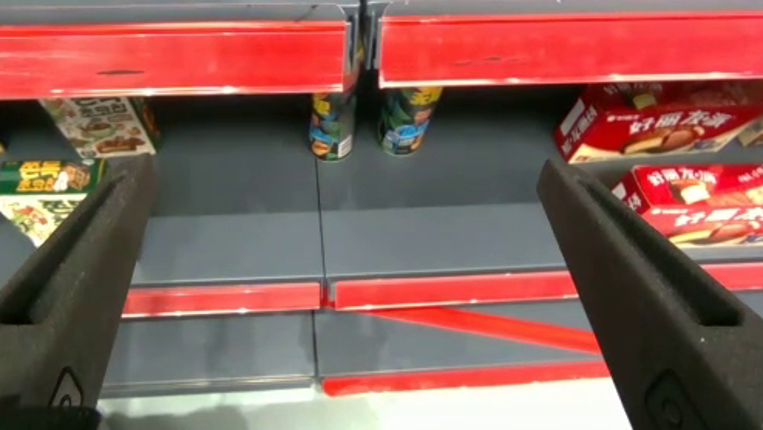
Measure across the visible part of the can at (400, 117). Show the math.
Actual size ~ 5.9 cm
Endpoints: (382, 113), (428, 123)
Apparent size = sqrt((428 - 382)**2 + (123 - 113)**2) = 47 px
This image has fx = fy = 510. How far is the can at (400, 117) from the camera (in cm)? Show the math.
Distance = focal length * actual size / apparent size = 510 * 5.9 / 47 = 64.0 cm
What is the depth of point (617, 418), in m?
0.91
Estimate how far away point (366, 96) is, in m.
0.72
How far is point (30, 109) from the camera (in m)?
0.73
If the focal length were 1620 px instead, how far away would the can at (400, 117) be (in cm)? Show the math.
Distance = focal length * actual size / apparent size = 1620 * 5.9 / 47 = 203.4 cm
